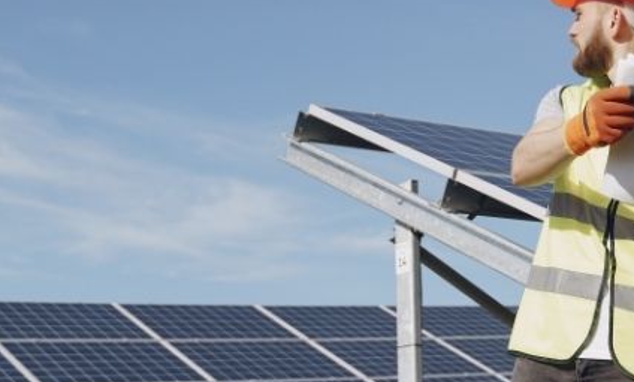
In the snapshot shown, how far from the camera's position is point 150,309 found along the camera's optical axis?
14.8 metres

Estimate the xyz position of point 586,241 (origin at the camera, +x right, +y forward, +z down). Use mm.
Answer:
(664, 3753, 125)

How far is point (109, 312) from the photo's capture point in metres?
14.3

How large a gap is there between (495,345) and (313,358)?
244 centimetres

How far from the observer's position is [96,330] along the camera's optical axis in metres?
13.7

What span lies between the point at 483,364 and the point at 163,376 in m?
3.36

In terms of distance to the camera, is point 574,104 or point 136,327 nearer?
point 574,104

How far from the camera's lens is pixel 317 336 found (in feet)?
48.2

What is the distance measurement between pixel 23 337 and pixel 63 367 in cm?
81

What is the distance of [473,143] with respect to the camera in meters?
7.40

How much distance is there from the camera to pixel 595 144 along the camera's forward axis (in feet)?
10.9

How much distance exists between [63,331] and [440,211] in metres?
7.92

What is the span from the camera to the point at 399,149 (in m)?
6.43

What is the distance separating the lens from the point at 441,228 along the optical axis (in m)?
6.10

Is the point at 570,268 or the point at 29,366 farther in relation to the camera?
the point at 29,366

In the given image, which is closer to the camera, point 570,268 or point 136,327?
point 570,268

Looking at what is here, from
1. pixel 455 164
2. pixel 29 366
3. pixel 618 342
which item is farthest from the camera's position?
pixel 29 366

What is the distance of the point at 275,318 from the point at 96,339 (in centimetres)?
226

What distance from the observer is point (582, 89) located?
3898 mm

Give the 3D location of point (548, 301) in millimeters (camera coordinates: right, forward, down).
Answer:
(560, 3702, 268)

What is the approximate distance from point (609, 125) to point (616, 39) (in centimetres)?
49

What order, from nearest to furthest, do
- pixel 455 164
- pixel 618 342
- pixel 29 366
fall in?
1. pixel 618 342
2. pixel 455 164
3. pixel 29 366

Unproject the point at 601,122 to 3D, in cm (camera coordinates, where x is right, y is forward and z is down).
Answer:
(61, 328, -15)
